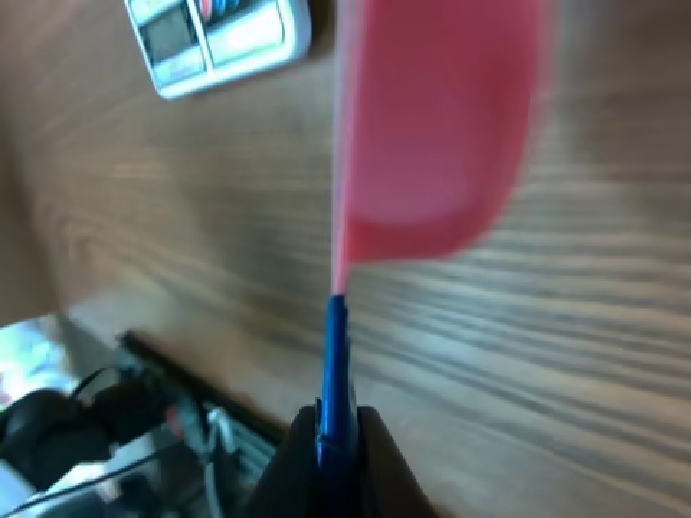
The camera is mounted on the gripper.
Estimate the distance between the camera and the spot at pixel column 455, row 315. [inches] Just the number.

8.5

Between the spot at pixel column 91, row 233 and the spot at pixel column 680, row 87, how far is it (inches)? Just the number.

24.2

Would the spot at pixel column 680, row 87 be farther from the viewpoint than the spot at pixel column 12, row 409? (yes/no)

no

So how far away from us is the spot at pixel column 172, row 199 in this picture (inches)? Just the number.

15.2

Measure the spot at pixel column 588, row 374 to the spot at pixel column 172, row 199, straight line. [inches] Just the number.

12.9

